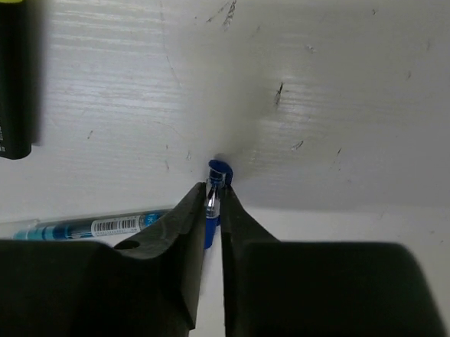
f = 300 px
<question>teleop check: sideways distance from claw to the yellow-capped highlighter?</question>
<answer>Left 7.8 cm.</answer>
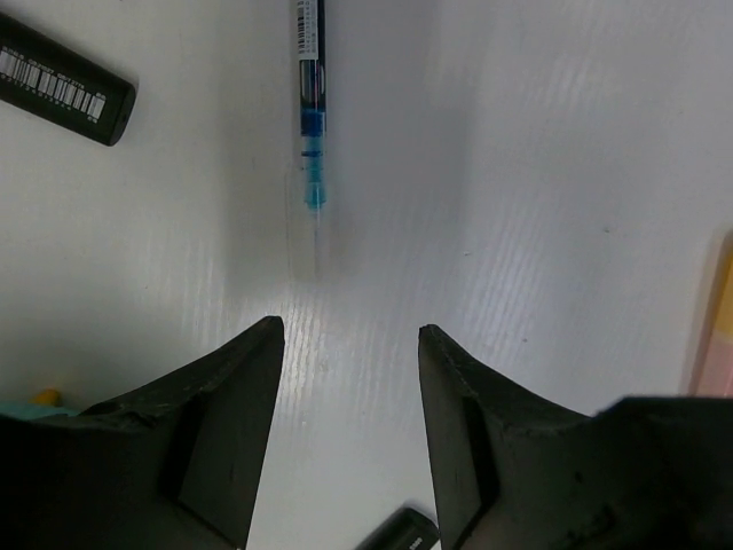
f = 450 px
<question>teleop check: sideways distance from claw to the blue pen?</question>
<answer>Left 1.4 cm.</answer>
